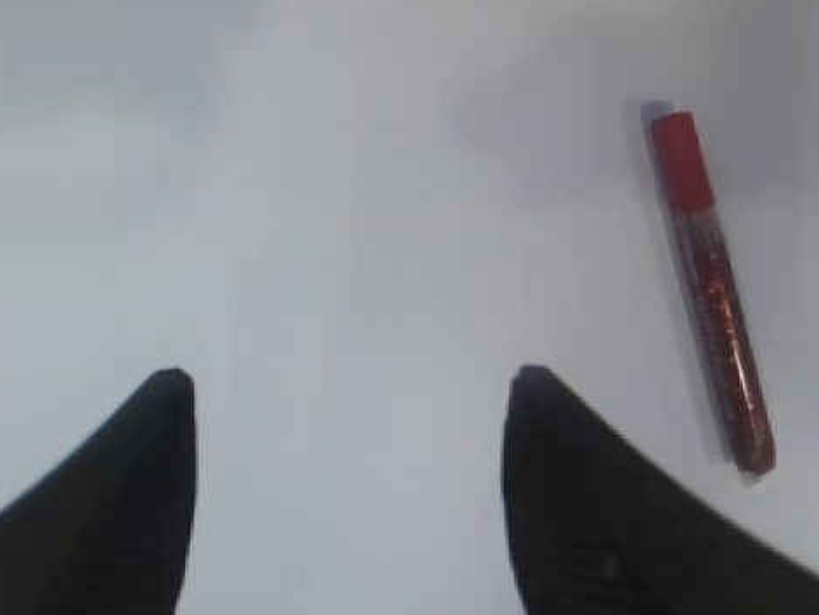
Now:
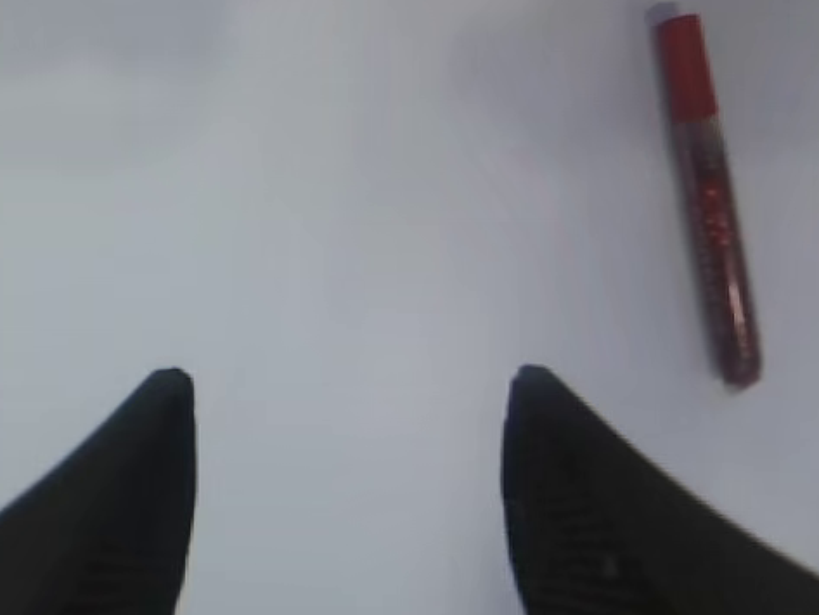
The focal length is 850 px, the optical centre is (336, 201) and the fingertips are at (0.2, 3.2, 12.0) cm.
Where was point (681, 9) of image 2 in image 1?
[675, 107]
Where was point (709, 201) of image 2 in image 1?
[712, 291]
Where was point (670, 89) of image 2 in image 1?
[668, 181]
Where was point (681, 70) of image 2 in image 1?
[677, 164]
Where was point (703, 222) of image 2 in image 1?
[708, 311]
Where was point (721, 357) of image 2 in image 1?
[734, 443]
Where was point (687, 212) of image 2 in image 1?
[691, 299]
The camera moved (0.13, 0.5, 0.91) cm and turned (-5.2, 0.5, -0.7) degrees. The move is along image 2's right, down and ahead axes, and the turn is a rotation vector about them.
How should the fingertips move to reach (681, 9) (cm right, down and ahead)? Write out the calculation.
In image 1: (675, 107)
Lens distortion: small, but the shift is too small to rely on once the turn is undone
Estimated depth: about 28.0 cm
Right of the camera: about 11.2 cm
Down from the camera: about -6.3 cm
Offset = (right, down, depth) - fingertips = (11.2, -6.3, 28.0) - (0.2, 3.2, 12.0) = (11.0, -9.5, 16.0) cm
Between the fingers? no
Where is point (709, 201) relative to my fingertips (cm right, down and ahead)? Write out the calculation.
In image 1: (712, 291)
Lens distortion: small, but the shift is too small to rely on once the turn is undone
Estimated depth: about 27.7 cm
Right of the camera: about 12.0 cm
Down from the camera: about 0.0 cm
Offset = (right, down, depth) - fingertips = (12.0, 0.0, 27.7) - (0.2, 3.2, 12.0) = (11.8, -3.2, 15.7) cm
Between the fingers? no
